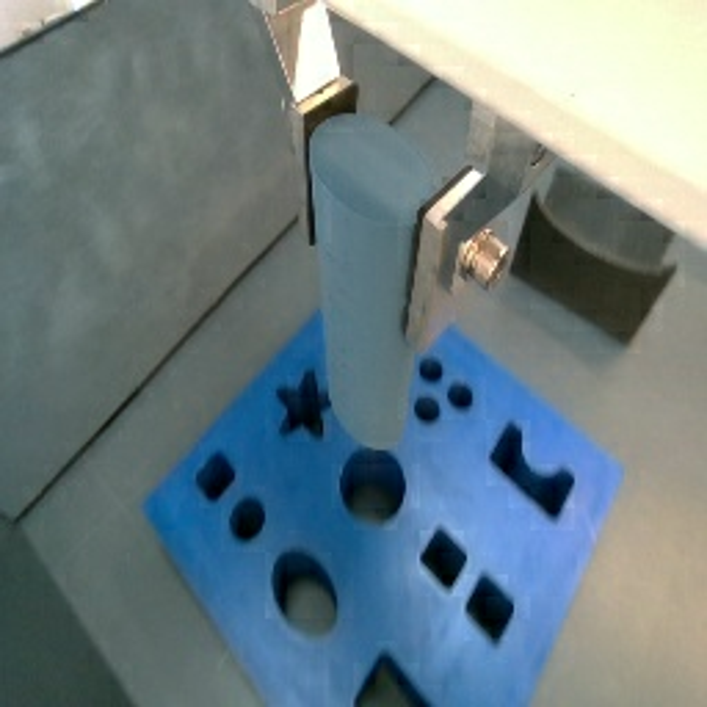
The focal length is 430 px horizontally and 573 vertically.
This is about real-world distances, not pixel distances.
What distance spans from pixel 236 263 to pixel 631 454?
0.37 meters

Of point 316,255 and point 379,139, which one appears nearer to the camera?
point 379,139

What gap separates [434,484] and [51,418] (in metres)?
0.30

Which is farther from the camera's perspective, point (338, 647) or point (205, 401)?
point (205, 401)

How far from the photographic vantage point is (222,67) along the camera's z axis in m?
0.42

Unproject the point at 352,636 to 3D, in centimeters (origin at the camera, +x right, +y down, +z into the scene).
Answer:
(0.4, 11.9, 24.4)

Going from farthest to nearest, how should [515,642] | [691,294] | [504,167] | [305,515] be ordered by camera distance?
[691,294]
[305,515]
[515,642]
[504,167]

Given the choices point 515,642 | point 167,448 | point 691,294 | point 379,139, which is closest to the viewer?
point 379,139

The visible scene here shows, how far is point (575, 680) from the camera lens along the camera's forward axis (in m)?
0.28

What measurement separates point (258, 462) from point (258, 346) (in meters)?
0.12

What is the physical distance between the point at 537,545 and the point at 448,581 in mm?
61

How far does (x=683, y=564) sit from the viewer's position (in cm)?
30.5

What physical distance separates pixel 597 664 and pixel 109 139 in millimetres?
473

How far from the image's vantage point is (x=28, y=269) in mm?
332

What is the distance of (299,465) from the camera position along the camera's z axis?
0.959ft

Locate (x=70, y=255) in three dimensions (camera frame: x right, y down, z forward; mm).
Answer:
(-222, -62, 347)

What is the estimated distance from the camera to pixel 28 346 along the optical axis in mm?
332

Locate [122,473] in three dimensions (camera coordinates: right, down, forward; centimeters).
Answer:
(-17.9, 7.1, 34.6)

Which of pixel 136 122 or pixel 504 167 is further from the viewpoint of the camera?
pixel 136 122

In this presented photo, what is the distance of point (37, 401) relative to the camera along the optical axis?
13.16 inches

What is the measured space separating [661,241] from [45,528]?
573 millimetres

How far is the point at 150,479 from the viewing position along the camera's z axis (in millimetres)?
343

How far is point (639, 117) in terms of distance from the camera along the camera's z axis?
61 mm
